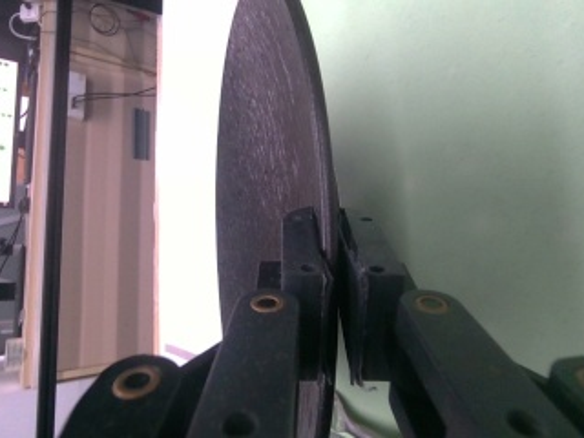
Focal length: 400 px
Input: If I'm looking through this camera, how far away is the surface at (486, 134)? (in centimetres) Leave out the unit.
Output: 17.3
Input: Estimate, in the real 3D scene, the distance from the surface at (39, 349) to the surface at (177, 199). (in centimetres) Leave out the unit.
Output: 86.7
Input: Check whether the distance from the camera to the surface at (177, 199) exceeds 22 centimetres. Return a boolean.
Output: True
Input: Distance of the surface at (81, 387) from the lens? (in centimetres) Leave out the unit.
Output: 133.6
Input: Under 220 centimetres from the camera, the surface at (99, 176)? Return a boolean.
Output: True
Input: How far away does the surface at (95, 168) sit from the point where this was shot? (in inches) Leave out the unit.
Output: 59.2
